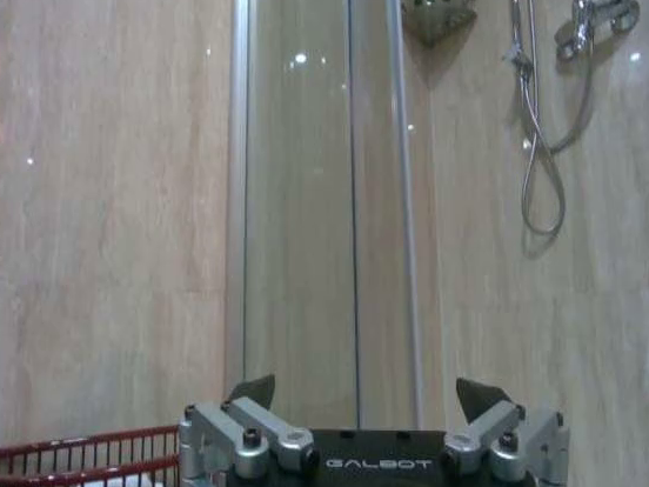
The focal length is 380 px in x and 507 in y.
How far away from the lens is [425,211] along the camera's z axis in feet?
4.77

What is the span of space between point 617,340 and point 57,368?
1336mm

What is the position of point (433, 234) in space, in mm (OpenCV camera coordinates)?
(423, -25, 1467)

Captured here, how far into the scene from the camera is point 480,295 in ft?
4.34

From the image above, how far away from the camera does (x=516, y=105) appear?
1321mm

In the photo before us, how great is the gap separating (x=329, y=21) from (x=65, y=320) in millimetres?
649

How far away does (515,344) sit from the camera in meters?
1.22

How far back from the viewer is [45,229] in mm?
731

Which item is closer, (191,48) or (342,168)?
(342,168)

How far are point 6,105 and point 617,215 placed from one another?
1.45 meters

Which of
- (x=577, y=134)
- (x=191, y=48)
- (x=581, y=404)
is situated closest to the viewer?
(x=191, y=48)

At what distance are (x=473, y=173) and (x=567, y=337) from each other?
0.54 metres

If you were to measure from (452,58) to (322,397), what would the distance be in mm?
1250

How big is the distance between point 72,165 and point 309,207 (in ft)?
1.51

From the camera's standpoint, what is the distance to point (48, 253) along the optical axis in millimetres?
728

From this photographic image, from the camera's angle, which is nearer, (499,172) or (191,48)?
(191,48)

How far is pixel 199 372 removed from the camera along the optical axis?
866mm

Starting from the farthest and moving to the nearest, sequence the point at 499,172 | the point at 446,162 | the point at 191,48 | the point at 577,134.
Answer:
the point at 446,162, the point at 499,172, the point at 577,134, the point at 191,48

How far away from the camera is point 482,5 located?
1.47 metres

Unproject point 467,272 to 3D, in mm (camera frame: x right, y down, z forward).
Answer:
(523, 79, 1370)

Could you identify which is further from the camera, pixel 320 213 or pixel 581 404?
pixel 581 404

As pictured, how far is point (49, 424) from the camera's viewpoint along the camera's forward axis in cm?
69.3

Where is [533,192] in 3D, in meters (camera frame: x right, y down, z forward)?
(0.696, -0.128, 1.241)
